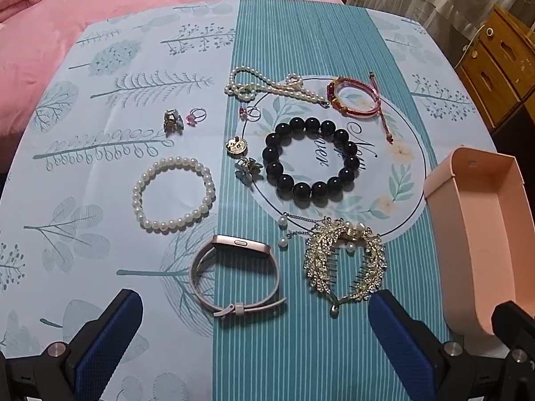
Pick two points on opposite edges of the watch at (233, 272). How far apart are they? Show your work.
Actual span: about 5.8 cm
Endpoints: (226, 236), (242, 314)
Apparent span = sqrt((242 - 226)^2 + (314 - 236)^2) = 80 px
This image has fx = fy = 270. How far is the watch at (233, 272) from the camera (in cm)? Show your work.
Depth = focal length * actual span / apparent span = 270 * 5.8 / 80 = 19.6 cm
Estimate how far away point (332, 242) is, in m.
0.21
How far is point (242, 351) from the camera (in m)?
0.19
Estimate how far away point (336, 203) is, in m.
0.23
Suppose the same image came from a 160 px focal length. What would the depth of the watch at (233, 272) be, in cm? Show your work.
Depth = focal length * actual span / apparent span = 160 * 5.8 / 80 = 11.6 cm
